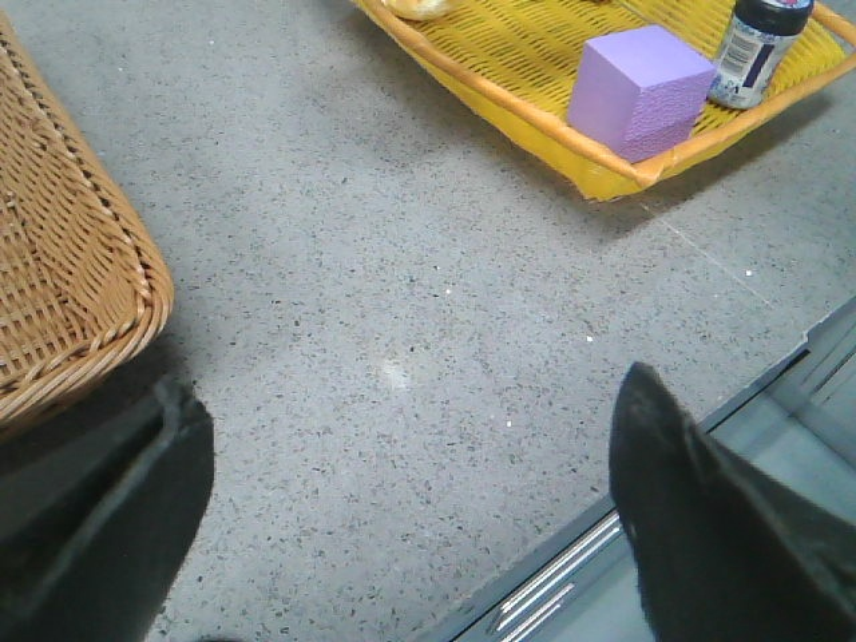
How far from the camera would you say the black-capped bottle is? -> 44.6 cm
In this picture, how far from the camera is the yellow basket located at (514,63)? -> 51.1 cm
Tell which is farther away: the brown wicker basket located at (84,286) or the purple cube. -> the purple cube
